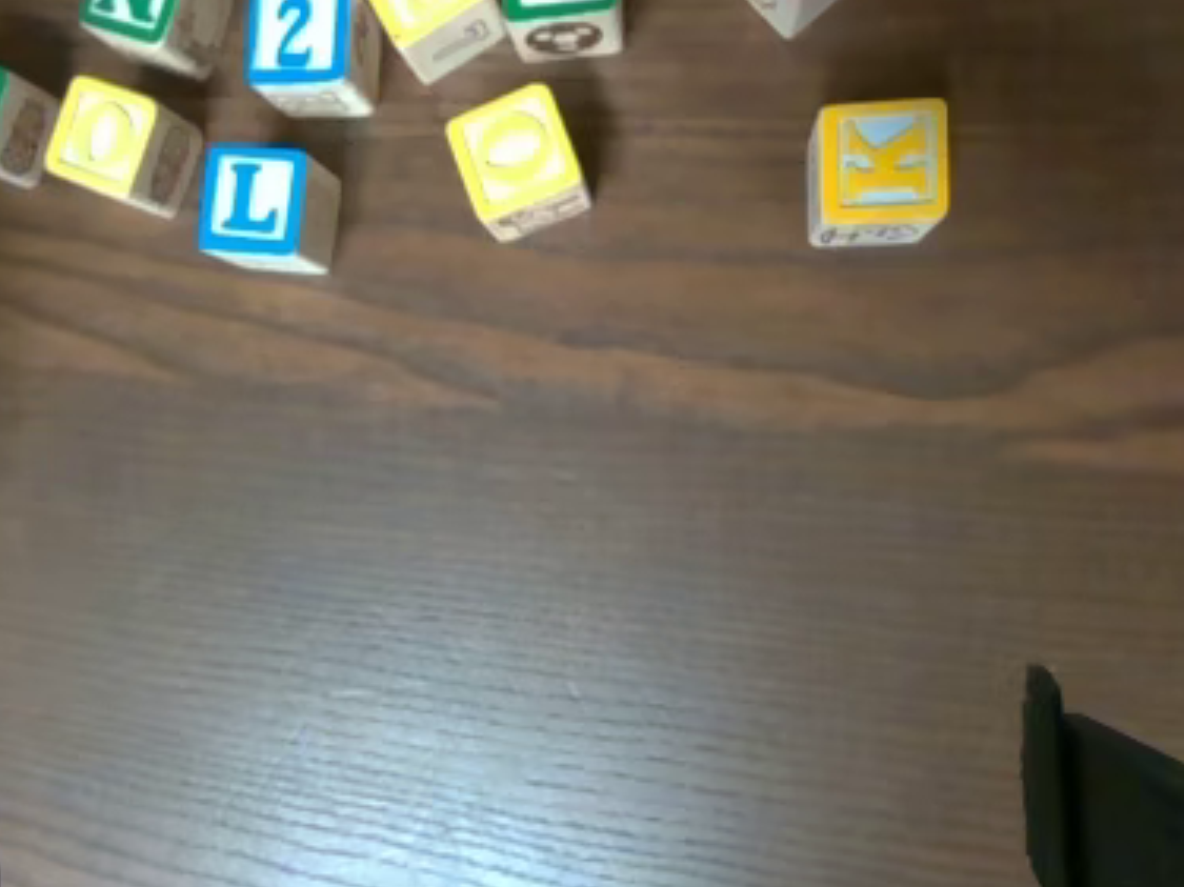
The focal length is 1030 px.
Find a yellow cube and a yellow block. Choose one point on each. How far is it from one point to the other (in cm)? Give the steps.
Yellow cube: pixel (879, 168), depth ≈ 25.2 cm
Yellow block: pixel (108, 118), depth ≈ 29.5 cm
Difference in the image plane ≈ 20.7 cm
Depth difference = 29.5 - 25.2 = 4.3 cm
Straight-line distance = √(difference in the image plane² + depth difference²) = √(20.7² + 4.3²) = 21.1 cm
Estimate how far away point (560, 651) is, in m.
0.299
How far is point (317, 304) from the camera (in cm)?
31.5
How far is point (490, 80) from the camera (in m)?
0.303
